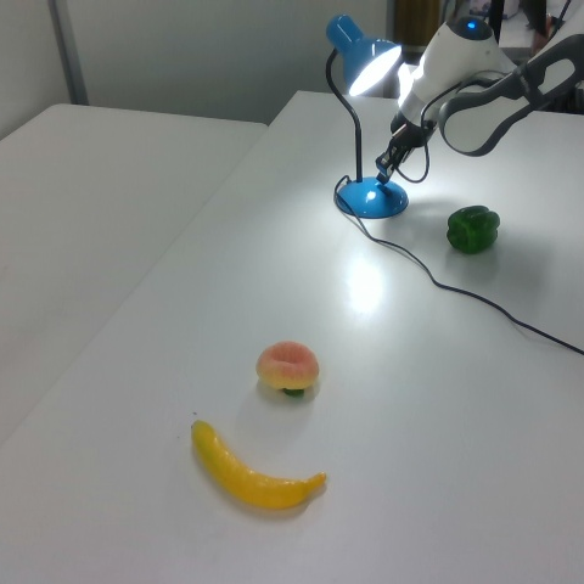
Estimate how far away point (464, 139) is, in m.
1.101
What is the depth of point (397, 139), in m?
1.286
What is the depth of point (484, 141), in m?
1.095
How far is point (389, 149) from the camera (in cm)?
130.8
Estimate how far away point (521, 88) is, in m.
1.028
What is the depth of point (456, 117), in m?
1.091
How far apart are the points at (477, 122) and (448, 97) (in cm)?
13.1
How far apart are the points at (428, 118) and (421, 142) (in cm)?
6.7
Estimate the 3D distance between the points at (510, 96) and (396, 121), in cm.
26.7
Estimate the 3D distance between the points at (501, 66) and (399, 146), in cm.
22.9
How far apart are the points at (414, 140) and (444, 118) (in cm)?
16.4
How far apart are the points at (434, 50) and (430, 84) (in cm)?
5.6
